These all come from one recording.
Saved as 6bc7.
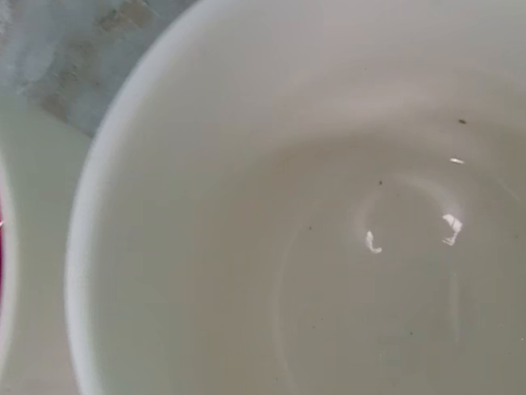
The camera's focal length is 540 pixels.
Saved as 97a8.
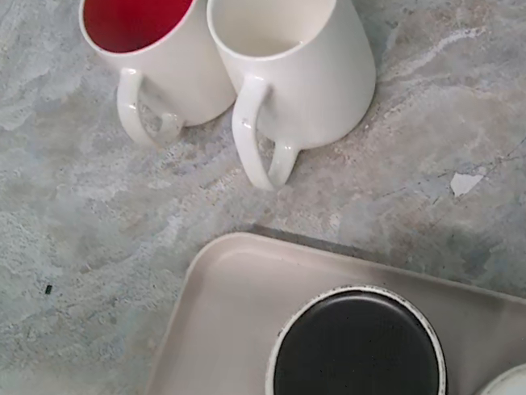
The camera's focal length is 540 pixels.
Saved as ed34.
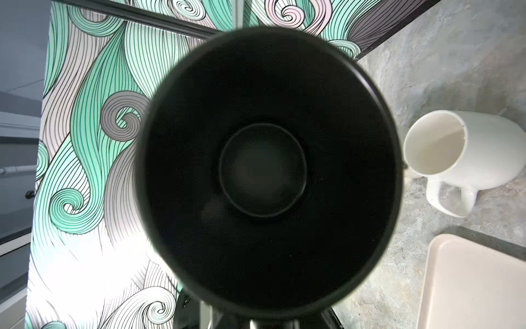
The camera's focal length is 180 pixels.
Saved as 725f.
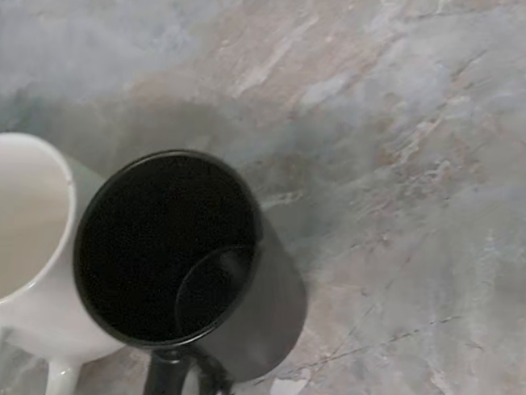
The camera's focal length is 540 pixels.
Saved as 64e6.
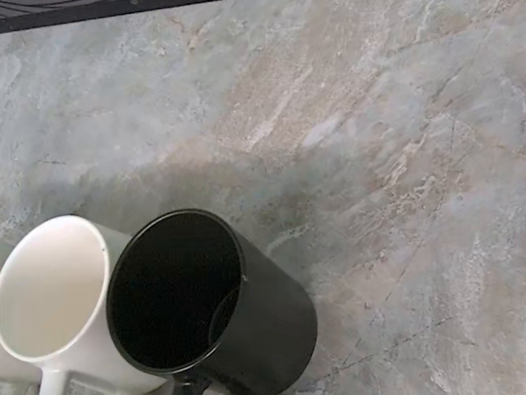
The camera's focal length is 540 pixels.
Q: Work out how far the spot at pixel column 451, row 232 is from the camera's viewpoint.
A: Approximately 12.9 in
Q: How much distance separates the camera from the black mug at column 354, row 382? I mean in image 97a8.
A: Approximately 8.7 in
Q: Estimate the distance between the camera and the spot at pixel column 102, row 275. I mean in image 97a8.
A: Approximately 16.2 in
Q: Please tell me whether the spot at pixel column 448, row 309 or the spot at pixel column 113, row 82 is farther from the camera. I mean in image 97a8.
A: The spot at pixel column 113, row 82
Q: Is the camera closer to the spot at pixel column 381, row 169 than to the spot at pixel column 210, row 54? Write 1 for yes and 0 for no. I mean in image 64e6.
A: 1
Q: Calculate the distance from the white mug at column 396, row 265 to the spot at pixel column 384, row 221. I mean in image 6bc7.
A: Approximately 0.4 in
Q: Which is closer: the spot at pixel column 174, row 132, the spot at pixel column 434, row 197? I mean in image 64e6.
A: The spot at pixel column 434, row 197
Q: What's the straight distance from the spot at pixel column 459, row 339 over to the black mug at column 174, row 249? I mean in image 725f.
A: Approximately 6.3 in
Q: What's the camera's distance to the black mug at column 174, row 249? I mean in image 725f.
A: Approximately 11.8 in
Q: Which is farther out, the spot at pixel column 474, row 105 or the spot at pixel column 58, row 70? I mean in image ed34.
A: The spot at pixel column 58, row 70
